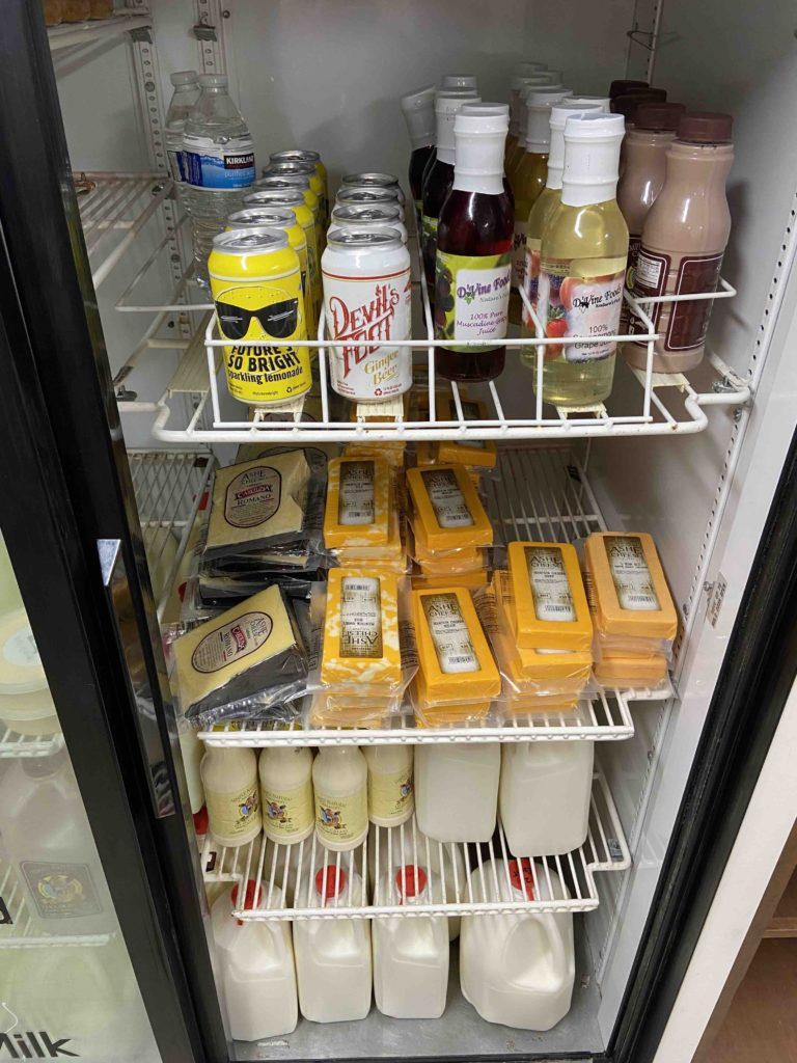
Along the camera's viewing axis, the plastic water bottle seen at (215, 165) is 974 mm out.
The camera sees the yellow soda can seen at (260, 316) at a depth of 858 mm.
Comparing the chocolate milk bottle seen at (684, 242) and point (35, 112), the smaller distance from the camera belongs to point (35, 112).
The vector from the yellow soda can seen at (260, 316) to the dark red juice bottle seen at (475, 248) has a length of 171 mm.
